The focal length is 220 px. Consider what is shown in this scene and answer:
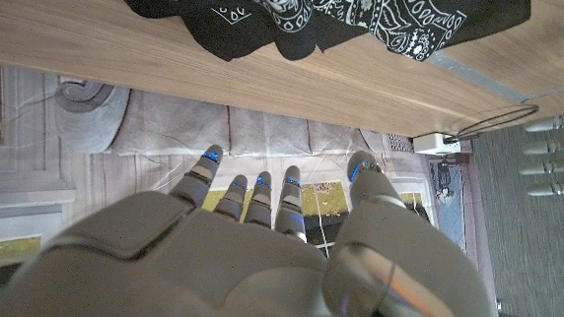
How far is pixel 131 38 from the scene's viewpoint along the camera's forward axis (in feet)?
0.845

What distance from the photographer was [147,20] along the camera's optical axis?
0.770 ft

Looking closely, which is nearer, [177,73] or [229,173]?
[177,73]

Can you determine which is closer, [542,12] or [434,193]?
[542,12]

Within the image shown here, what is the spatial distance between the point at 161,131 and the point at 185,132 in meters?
0.039

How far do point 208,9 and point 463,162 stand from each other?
938 mm

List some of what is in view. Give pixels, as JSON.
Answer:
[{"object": "bandana", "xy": [310, 12]}]

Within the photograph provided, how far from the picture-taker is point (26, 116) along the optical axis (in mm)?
324

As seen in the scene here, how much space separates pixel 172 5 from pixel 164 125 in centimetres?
22.3

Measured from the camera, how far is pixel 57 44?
0.825 feet

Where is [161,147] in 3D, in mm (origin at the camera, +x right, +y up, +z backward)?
(-210, 17, -388)

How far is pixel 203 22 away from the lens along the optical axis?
0.240 m

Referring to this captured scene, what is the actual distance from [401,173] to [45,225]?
75.6 centimetres

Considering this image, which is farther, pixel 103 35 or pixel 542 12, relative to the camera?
pixel 542 12

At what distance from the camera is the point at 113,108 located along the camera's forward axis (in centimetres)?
37.0

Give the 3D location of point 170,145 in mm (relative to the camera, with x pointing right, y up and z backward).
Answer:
(-197, 20, -393)

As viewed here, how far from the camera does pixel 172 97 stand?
0.408 m

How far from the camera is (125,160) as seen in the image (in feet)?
1.204
